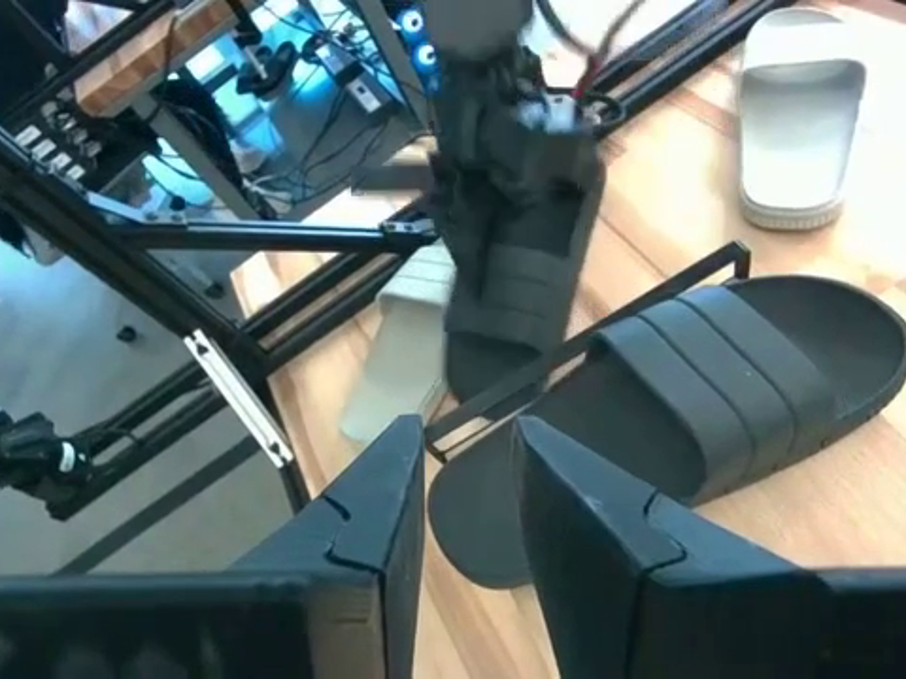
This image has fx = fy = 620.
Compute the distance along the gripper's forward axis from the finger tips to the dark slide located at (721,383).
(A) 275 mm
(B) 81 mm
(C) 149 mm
C
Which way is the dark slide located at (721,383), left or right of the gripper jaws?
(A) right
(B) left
A
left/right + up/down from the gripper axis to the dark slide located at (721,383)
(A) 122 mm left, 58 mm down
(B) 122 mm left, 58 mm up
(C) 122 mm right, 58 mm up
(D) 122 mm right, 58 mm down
D
